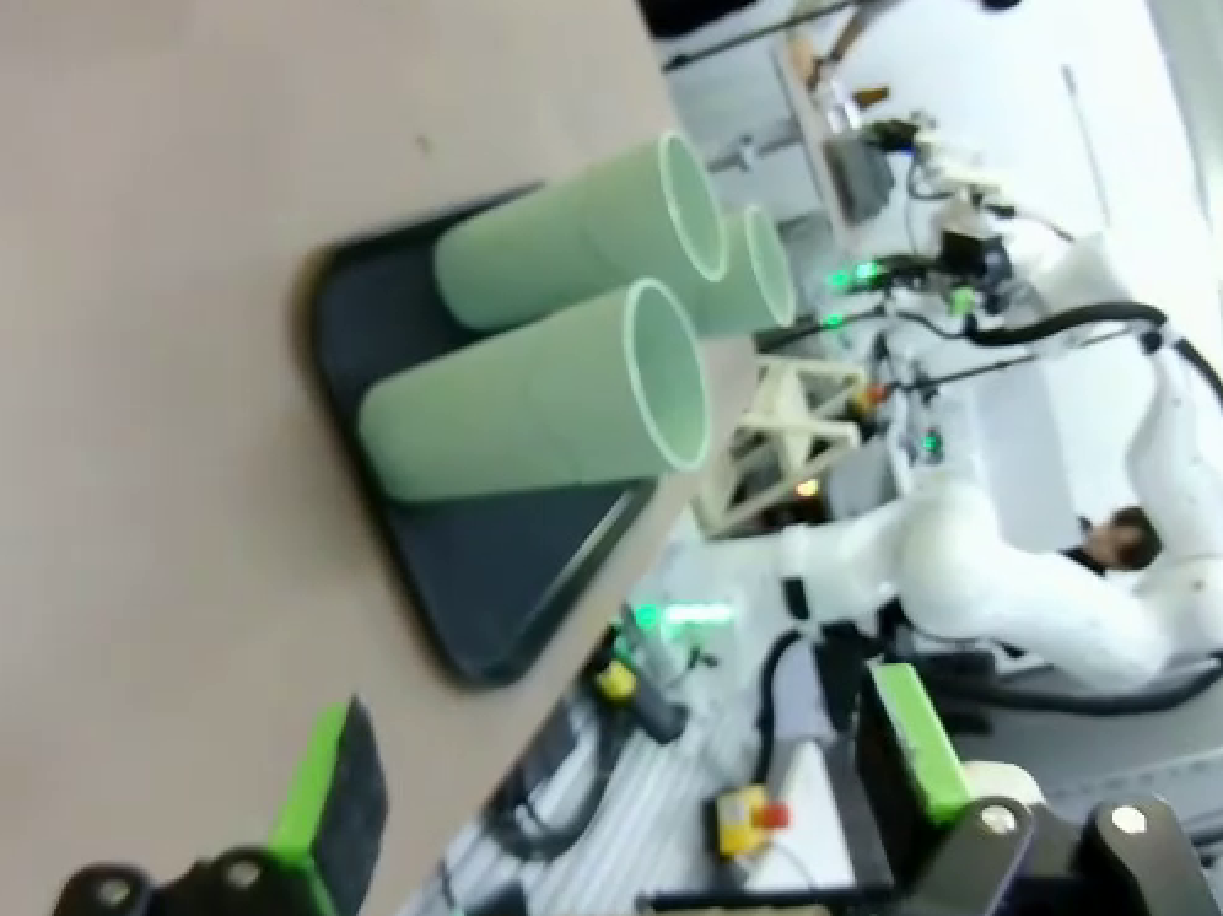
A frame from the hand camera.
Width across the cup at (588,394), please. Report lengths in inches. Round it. 3 in
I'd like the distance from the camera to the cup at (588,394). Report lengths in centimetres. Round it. 37 cm
